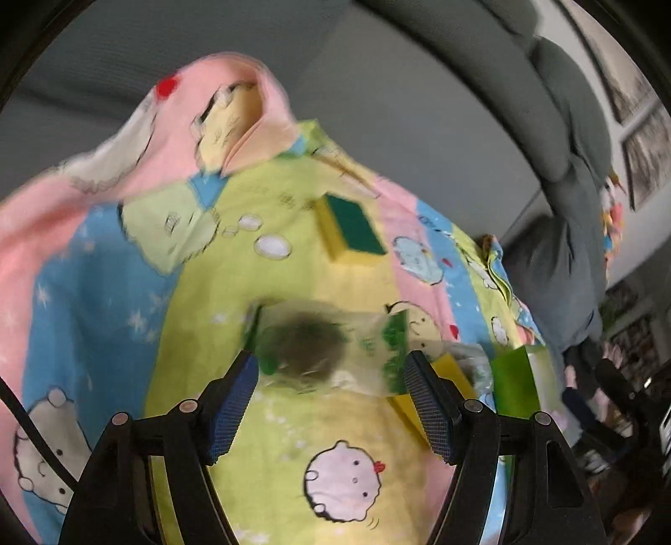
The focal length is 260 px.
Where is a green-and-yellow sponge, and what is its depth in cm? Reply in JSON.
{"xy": [350, 239], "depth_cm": 27.9}
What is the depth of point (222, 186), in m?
0.279
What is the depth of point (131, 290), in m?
0.155
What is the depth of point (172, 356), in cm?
15.3
